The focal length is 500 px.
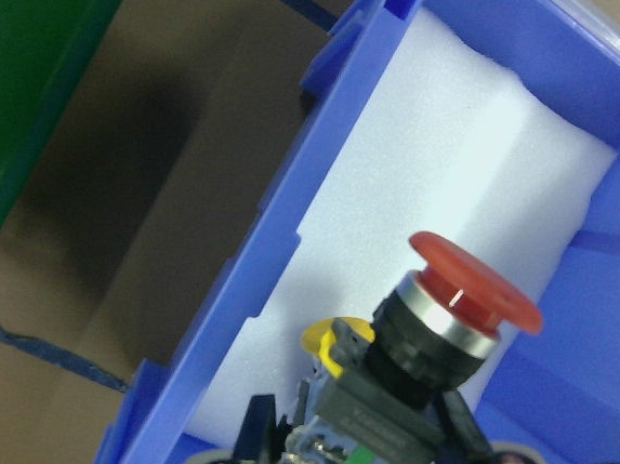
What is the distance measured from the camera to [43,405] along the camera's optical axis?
0.909ft

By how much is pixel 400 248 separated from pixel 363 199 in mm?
36

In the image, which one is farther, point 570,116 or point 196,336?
point 570,116

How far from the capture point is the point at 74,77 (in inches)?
8.27

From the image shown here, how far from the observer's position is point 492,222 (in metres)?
0.295

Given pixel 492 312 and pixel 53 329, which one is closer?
pixel 492 312

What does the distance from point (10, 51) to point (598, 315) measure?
303 millimetres

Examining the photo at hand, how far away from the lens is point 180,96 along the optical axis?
27.8 cm

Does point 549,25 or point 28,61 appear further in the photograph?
point 549,25

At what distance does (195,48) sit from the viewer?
10.90 inches

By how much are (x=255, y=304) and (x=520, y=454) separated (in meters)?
0.085

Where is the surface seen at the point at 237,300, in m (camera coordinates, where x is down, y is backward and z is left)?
(0.021, -0.157, 0.023)

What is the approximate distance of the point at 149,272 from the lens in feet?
0.928

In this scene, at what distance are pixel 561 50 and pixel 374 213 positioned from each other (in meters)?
0.131

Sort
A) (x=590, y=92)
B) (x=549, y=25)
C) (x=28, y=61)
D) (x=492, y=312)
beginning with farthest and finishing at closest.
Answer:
(x=590, y=92) → (x=549, y=25) → (x=28, y=61) → (x=492, y=312)

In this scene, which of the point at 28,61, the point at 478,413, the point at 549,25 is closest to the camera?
the point at 28,61

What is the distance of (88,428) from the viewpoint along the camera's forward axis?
28.3 cm

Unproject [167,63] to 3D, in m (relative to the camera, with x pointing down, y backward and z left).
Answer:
(-0.092, -0.275, 0.078)

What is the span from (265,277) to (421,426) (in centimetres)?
6.3

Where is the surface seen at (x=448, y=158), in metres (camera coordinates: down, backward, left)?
(-0.042, -0.286, -0.079)

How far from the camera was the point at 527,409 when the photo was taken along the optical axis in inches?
10.89

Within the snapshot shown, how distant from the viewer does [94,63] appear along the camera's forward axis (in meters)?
0.267

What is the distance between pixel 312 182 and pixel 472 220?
0.539 ft
